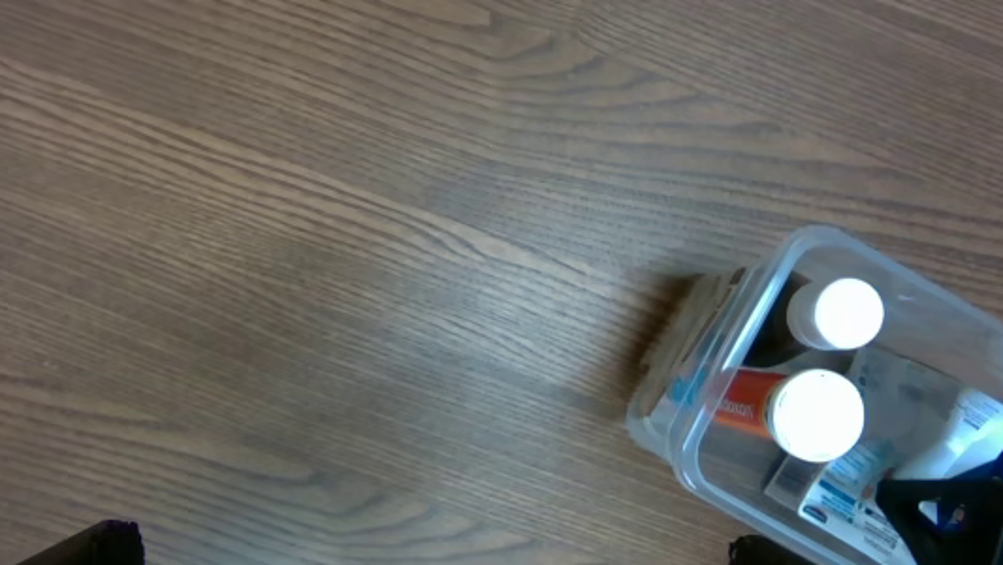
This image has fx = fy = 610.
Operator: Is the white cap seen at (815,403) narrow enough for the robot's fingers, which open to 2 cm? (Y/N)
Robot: N.
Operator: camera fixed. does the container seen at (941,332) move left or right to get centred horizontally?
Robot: left
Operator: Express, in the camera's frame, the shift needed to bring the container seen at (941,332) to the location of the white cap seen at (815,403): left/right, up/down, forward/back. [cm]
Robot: left by 11.9; down by 2.7; back by 8.6
